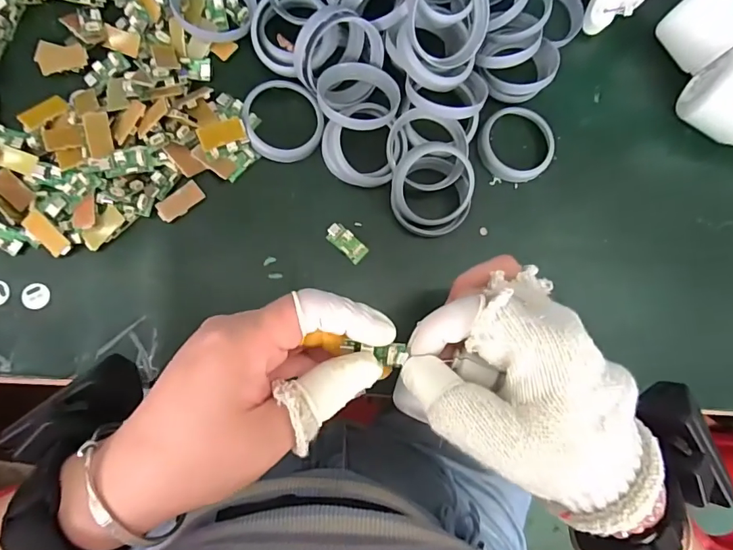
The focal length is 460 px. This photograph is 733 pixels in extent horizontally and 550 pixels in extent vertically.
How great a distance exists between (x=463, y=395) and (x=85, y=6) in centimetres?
38.2

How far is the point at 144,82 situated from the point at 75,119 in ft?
0.176

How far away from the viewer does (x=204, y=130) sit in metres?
0.312

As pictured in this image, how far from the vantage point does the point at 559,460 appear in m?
0.201

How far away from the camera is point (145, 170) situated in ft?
1.018

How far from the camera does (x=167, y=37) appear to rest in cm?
34.0

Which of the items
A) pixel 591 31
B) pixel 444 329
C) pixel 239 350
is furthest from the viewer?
pixel 591 31

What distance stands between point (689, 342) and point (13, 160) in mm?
538

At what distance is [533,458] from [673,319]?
0.274 m

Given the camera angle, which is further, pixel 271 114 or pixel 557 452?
pixel 271 114

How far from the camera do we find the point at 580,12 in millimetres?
381

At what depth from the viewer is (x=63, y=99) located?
330 mm

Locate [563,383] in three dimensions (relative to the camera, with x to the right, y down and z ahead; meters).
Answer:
(0.086, 0.047, 0.200)

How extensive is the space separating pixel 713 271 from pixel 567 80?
7.82 inches

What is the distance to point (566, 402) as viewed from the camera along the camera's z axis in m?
0.199

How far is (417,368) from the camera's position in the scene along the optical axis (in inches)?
8.72

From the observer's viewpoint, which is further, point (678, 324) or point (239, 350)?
point (678, 324)

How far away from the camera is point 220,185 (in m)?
0.329

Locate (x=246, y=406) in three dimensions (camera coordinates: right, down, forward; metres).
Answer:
(-0.051, 0.056, 0.193)

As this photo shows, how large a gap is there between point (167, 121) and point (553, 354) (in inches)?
11.39

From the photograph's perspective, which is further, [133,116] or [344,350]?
[133,116]

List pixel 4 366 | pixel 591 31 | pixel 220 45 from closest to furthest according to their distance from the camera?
pixel 4 366 → pixel 220 45 → pixel 591 31

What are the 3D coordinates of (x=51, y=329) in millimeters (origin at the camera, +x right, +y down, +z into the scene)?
(-211, 36, 307)
